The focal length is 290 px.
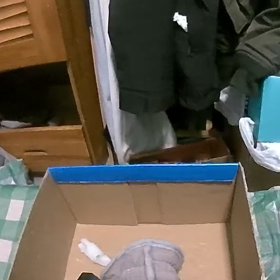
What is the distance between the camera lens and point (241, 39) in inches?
22.92

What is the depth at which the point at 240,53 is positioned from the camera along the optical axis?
1.761 ft

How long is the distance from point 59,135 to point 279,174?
2.016ft

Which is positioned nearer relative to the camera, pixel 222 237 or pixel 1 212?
pixel 222 237

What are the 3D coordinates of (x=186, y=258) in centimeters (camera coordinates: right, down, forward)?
(5.5, 14.5, 33.3)

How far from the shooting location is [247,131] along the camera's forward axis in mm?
561

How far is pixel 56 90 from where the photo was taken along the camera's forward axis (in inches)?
43.56

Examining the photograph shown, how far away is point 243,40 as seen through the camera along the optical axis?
21.60 inches

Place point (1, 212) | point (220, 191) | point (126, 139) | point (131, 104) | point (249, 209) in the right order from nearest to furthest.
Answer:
point (249, 209), point (220, 191), point (1, 212), point (131, 104), point (126, 139)

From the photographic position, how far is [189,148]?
32.43 inches

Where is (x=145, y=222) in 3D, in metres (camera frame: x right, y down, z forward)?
(0.006, 0.108, 0.376)

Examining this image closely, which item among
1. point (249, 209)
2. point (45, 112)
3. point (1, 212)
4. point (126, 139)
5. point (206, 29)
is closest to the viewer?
point (249, 209)

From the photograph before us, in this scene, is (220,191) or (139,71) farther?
(139,71)

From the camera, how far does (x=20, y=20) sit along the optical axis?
63.4 centimetres

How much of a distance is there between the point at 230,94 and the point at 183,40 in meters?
0.18

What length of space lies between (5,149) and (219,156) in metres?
0.69

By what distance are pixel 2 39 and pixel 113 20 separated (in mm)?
327

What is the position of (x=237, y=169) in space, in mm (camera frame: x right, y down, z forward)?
(103, 30, 297)

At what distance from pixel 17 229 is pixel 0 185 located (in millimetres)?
102

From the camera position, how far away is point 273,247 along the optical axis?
1.025ft

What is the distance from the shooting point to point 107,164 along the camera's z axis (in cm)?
98.5

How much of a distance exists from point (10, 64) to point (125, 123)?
359mm

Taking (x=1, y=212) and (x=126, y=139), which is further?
(x=126, y=139)
